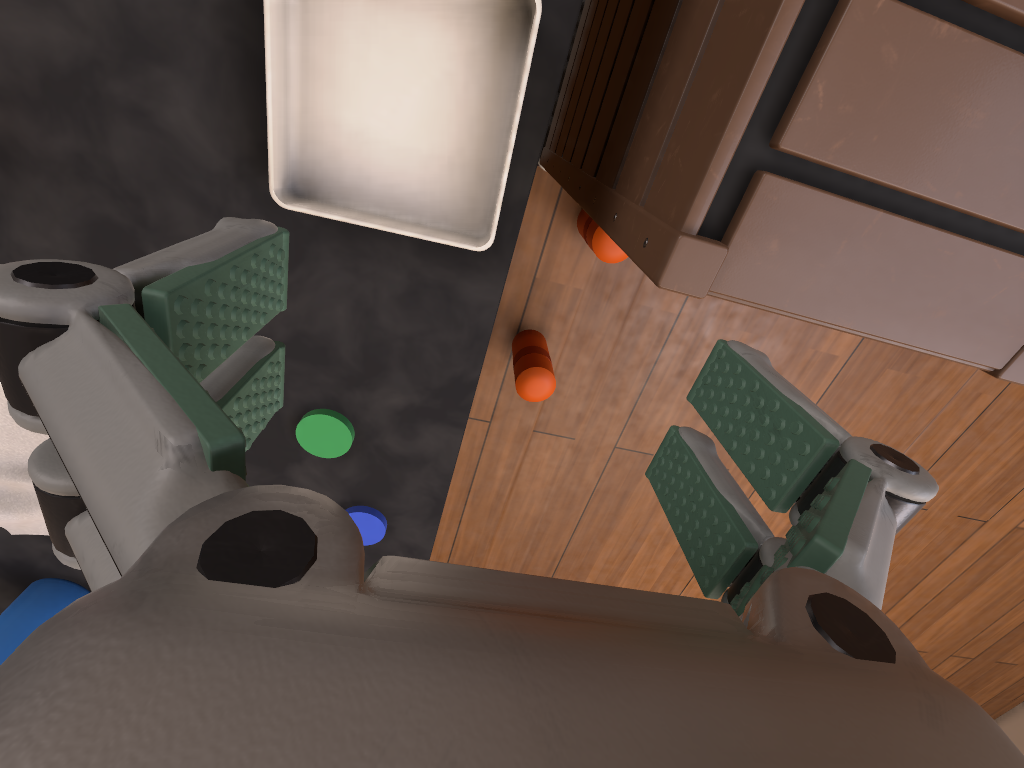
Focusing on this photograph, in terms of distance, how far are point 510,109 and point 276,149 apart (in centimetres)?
13.3

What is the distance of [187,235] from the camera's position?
296 millimetres

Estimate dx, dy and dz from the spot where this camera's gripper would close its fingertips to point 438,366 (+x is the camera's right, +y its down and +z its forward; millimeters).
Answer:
(-52, -10, 223)

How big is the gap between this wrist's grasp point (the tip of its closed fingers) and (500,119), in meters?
0.205

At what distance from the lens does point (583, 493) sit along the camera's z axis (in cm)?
148.7

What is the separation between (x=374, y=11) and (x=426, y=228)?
0.110 meters

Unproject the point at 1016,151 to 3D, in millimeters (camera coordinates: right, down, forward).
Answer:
(240, -111, 219)

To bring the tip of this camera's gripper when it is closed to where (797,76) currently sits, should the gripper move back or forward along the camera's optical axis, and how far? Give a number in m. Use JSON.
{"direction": "forward", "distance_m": 0.079}

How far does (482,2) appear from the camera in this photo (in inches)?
9.47

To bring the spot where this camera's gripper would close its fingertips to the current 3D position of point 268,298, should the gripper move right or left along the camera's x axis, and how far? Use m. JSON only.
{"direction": "left", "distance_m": 0.050}

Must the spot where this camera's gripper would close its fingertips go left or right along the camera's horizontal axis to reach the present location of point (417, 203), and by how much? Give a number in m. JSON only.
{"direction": "left", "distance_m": 0.055}

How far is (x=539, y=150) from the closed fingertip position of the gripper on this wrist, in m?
0.206

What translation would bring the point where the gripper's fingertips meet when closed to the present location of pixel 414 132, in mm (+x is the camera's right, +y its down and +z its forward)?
(-53, -144, 140)

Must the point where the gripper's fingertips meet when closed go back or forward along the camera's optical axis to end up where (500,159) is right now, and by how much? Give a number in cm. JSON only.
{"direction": "forward", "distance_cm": 14.8}

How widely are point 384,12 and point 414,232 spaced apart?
11.0 centimetres

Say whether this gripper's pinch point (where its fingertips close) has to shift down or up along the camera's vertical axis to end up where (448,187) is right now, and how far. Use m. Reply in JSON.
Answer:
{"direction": "up", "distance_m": 0.118}

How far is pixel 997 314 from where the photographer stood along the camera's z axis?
10.32 inches

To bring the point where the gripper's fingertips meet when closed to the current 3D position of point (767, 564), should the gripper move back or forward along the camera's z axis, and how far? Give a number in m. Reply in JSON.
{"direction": "back", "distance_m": 0.029}

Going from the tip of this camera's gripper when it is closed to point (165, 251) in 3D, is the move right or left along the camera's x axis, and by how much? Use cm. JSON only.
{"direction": "left", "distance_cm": 5.6}

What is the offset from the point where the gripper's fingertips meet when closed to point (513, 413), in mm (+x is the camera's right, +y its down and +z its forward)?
(8, 88, 1189)
